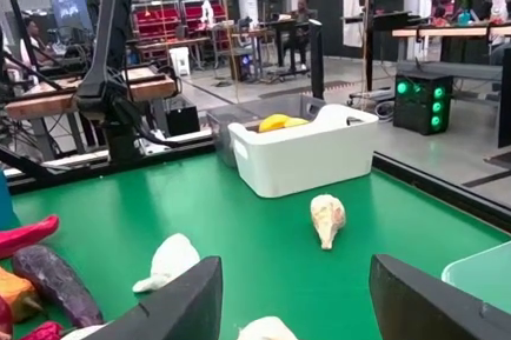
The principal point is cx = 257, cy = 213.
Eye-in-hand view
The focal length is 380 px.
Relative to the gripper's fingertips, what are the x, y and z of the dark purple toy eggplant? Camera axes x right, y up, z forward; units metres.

-0.216, -0.033, 0.251

